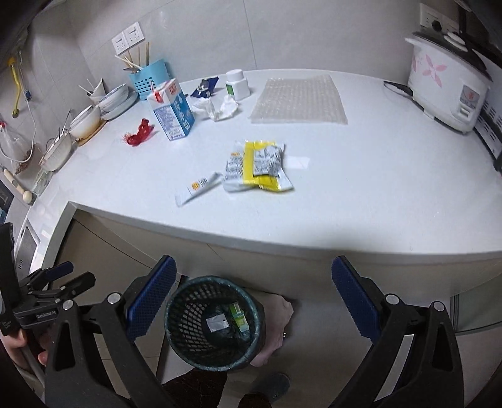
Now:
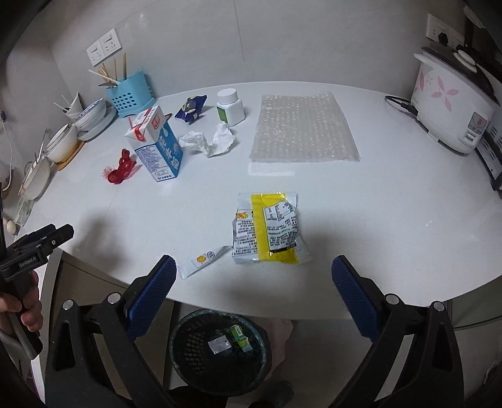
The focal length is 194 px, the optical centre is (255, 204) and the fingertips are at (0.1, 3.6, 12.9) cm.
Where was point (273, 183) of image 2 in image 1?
[267, 136]
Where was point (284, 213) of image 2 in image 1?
[270, 151]
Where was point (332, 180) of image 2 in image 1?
[319, 136]
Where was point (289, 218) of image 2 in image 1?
[273, 153]
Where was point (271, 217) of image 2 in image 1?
[259, 155]
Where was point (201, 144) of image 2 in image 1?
[209, 110]
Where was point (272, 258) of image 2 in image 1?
[255, 182]
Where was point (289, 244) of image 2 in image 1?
[272, 174]
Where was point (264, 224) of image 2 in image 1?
[253, 160]
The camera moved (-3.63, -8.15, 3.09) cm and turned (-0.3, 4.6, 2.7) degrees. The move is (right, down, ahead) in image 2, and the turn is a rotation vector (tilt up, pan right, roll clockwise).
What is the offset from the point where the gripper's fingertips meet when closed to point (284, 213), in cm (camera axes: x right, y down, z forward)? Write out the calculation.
In image 1: (270, 151)
Lens distortion: small
Without the rotation = (270, 151) rotated by (0.3, -4.6, -2.7) degrees = (252, 150)
Parallax in y = 150 - 213 = -63 px
Pixels from centre = 150 - 204 = -54 px
Depth = (focal length * move down - pixels from centre * move ahead) / parallax = (194 * (-8.15) - (-54) * 3.09) / (-63) = (-1581.1 - (-166.86)) / (-63) = -1414.24 / (-63) = 22.4 cm
Right of the camera = (x - centre x) * depth / focal length = (284 - 255) * 22.4 / 194 = 3.3 cm
Down from the camera = (y - centre y) * depth / focal length = (213 - 204) * 22.4 / 194 = 1.0 cm
Offset = (right, down, depth) - fingertips = (3.3, 1.0, 22.4) - (0.1, 3.6, 12.9) = (3.2, -2.6, 9.5) cm
Would the fingertips close on that exact spot? no
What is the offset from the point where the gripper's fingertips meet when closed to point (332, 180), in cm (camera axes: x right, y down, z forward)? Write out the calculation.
In image 1: (319, 136)
Lens distortion: too large to triangulate
Depth ≈ 26.2 cm
Right of the camera ≈ 11.0 cm
Down from the camera ≈ -3.3 cm
Offset = (right, down, depth) - fingertips = (11.0, -3.3, 26.2) - (0.1, 3.6, 12.9) = (10.9, -6.9, 13.3) cm
Would the fingertips close on that exact spot? no
